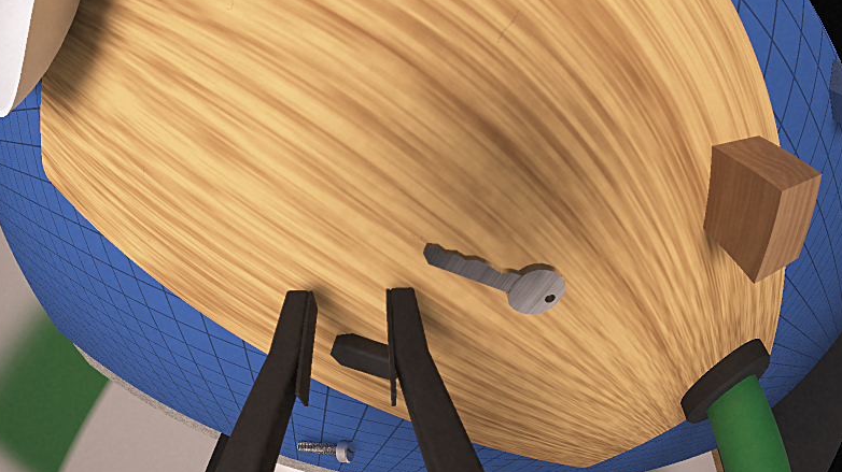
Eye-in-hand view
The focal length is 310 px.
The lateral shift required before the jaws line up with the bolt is 3 centimeters left.
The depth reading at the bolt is 20 centimeters.
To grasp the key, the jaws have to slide right.
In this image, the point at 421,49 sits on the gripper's right.
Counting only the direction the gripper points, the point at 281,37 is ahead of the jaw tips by 2 centimeters.
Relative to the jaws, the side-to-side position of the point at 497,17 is 4 centimeters right.
